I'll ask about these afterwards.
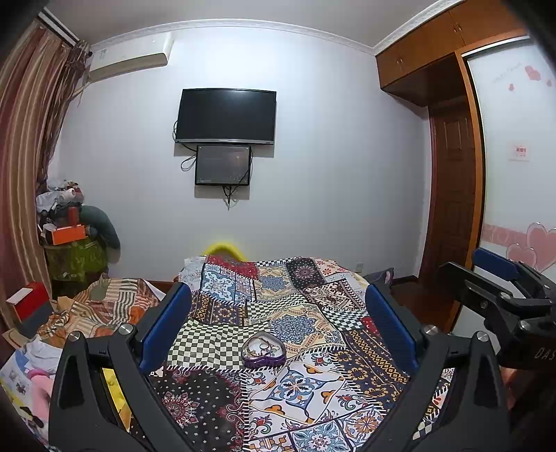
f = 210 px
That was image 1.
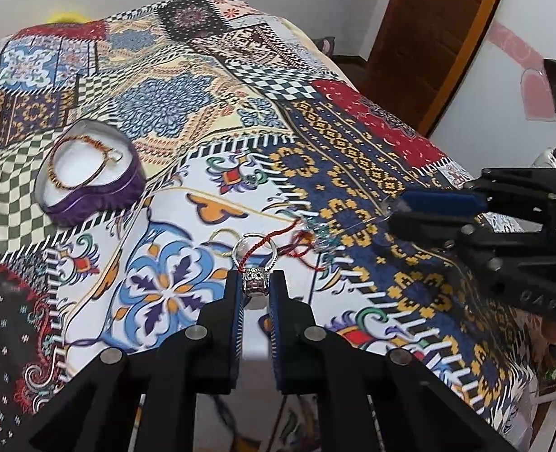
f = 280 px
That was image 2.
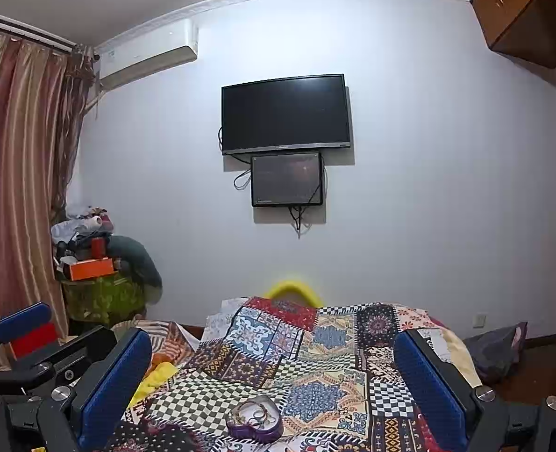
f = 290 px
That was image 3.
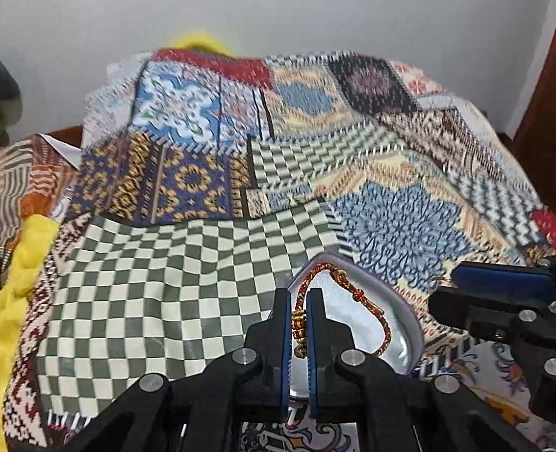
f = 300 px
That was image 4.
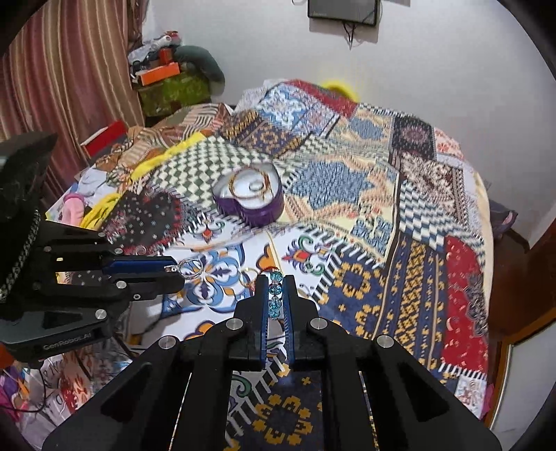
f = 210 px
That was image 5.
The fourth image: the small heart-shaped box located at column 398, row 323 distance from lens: 0.6 ft
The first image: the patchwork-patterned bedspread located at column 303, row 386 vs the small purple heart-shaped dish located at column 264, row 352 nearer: The patchwork-patterned bedspread
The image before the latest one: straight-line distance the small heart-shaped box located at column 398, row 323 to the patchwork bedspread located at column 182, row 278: 0.5 ft
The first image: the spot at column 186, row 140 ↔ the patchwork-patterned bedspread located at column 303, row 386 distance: 5.1 ft
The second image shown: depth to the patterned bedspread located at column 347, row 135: 1.0 ft
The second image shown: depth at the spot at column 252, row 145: 0.8 ft
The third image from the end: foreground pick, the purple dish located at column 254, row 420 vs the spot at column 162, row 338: The purple dish located at column 254, row 420
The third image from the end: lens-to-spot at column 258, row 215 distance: 5.5 ft
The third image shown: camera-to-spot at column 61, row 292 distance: 4.9 ft
